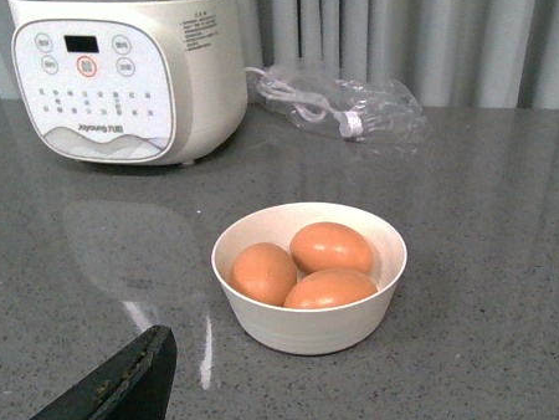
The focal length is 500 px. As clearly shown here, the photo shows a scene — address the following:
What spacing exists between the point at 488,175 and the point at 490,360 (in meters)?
0.272

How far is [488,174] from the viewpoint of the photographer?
19.58 inches

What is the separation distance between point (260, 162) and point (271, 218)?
21.6 centimetres

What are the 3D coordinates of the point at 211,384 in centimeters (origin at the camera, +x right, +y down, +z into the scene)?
(-3.7, 9.5, 27.0)

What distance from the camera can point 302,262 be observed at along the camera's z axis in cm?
32.5

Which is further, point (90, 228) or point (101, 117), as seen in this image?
point (101, 117)

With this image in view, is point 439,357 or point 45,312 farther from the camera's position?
point 45,312

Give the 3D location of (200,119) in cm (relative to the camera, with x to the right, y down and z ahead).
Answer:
(-7.7, -8.8, 49.8)

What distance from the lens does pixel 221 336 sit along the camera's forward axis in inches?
11.99

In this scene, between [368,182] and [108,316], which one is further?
[368,182]

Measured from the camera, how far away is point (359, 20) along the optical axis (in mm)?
664

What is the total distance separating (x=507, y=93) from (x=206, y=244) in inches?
20.34

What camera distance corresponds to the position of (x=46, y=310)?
33.8 cm

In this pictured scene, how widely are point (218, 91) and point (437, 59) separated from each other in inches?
13.65

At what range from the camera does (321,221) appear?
1.120 ft

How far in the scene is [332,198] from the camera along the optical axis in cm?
46.6

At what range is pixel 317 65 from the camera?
687 millimetres

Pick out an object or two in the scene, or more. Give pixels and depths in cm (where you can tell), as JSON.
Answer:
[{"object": "round white bowl", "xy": [308, 321], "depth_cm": 25.9}, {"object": "cable", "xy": [352, 123]}]
